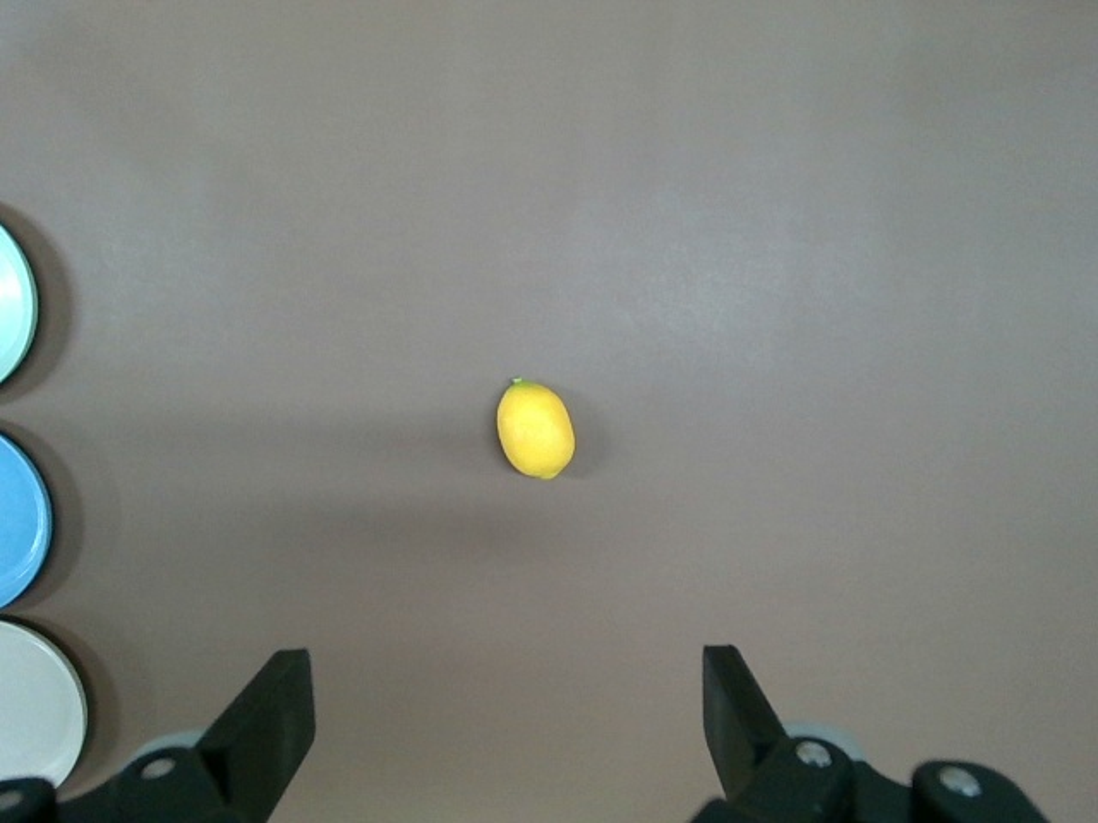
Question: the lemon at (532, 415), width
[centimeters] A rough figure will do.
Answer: 7 centimeters

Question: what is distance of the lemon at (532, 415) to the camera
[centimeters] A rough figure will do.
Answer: 57 centimeters

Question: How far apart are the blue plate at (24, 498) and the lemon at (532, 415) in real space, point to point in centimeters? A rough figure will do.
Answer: 50 centimeters

